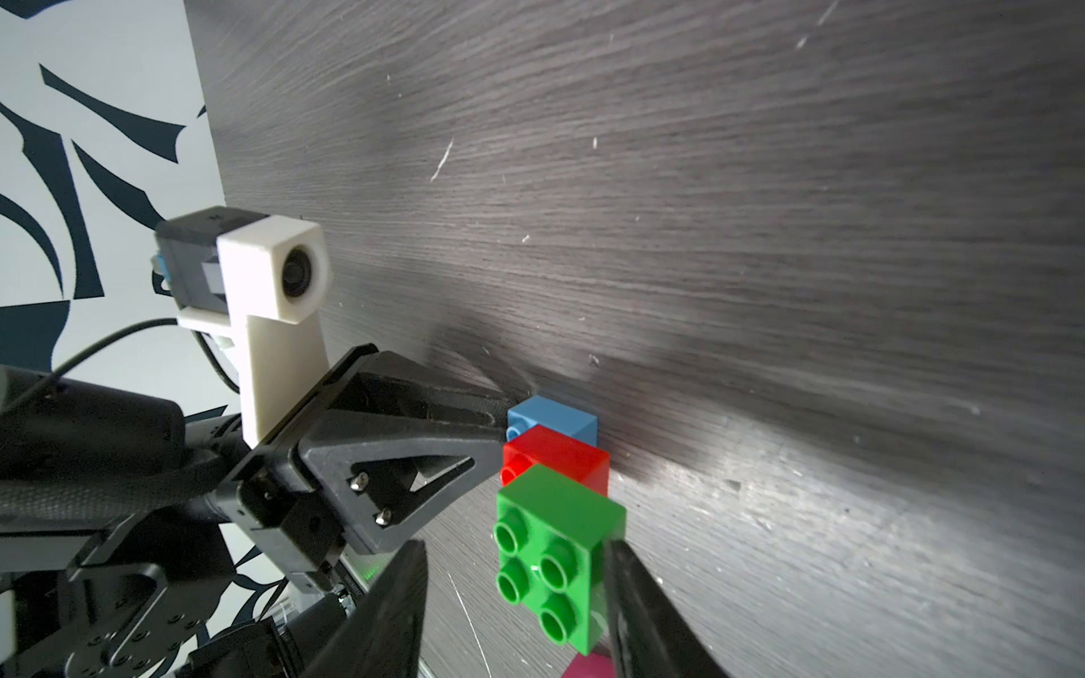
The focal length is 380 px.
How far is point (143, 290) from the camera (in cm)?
49.2
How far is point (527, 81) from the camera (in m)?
0.140
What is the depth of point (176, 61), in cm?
47.0
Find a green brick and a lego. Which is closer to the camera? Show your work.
Green brick: at (555, 526), depth ≈ 9.9 cm
Lego: at (521, 455), depth ≈ 13.2 cm
Depths: 9.9 < 13.2
Answer: green brick
